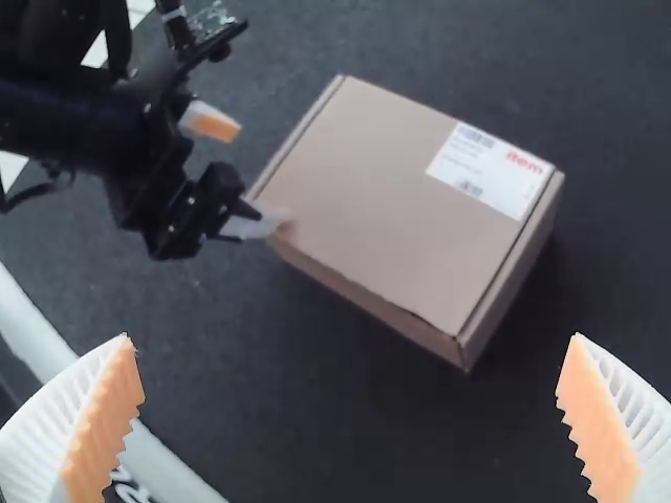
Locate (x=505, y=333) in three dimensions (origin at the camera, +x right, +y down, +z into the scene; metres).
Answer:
(0.114, 0.049, 0.391)

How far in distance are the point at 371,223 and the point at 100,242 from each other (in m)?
0.30

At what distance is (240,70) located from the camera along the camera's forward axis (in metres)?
0.55

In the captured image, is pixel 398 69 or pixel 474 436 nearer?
pixel 474 436

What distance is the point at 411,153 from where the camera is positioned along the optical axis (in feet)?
1.17

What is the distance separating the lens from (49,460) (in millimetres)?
87

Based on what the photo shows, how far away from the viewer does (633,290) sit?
377mm

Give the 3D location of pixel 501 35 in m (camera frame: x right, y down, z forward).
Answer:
(0.150, -0.218, 0.491)

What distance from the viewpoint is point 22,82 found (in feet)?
0.76

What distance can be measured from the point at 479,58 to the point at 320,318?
0.28 metres

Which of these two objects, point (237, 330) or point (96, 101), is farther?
point (237, 330)

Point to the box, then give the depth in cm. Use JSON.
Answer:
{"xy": [408, 220], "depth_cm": 34.1}

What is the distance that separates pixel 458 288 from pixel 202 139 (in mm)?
313

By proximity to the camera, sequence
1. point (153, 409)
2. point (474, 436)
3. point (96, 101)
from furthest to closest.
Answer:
point (153, 409)
point (474, 436)
point (96, 101)

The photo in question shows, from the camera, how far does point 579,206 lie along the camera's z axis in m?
0.41

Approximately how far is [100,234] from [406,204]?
1.052 ft

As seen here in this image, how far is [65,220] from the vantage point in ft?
1.75

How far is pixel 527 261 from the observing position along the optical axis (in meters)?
0.36

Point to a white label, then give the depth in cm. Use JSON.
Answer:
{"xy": [490, 158], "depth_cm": 34.3}
